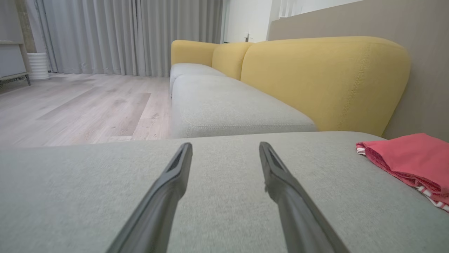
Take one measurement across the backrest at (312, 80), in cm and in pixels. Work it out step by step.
Actual size ≈ 106.9 cm
Edges: (241, 74), (404, 89)
Size in the image = √((404 − 241)² + (89 − 74)²) = 164 px
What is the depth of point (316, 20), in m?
1.106
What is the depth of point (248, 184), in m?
0.236
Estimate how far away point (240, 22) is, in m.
2.319
